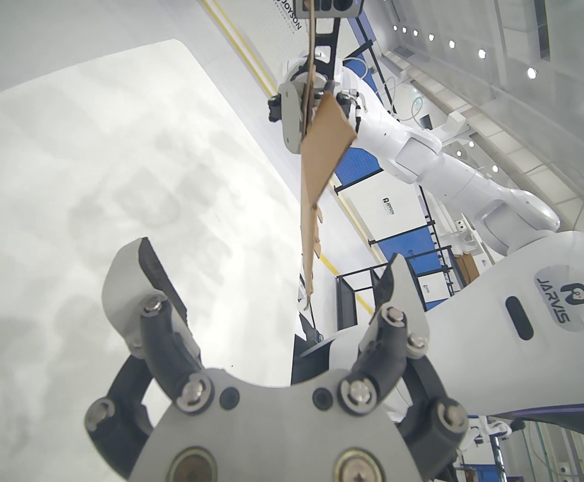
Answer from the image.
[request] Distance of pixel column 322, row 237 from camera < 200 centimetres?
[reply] No.
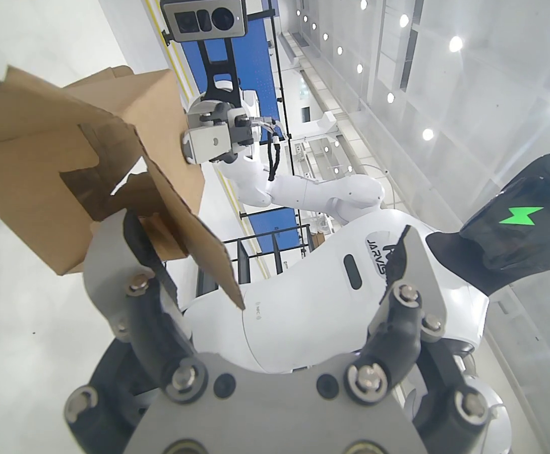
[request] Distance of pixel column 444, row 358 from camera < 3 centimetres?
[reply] No.
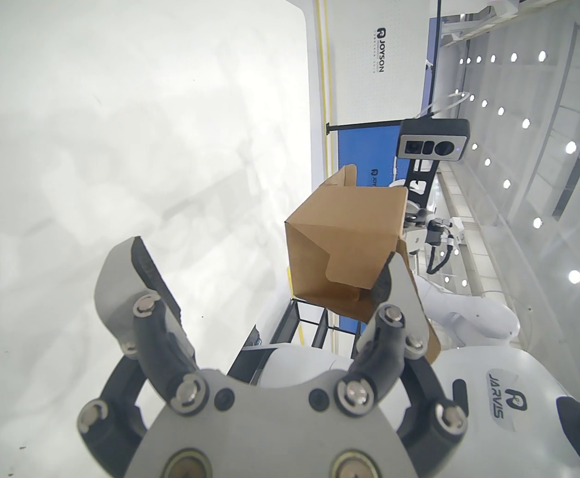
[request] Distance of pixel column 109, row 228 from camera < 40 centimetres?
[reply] Yes.
